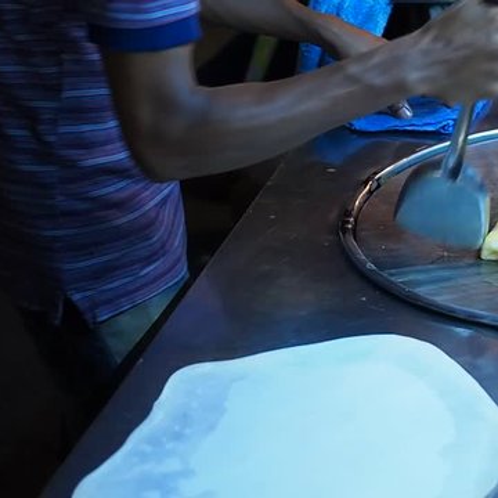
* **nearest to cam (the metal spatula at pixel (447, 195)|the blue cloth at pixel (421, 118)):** The metal spatula
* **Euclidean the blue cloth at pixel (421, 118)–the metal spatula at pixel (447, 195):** 0.4 meters
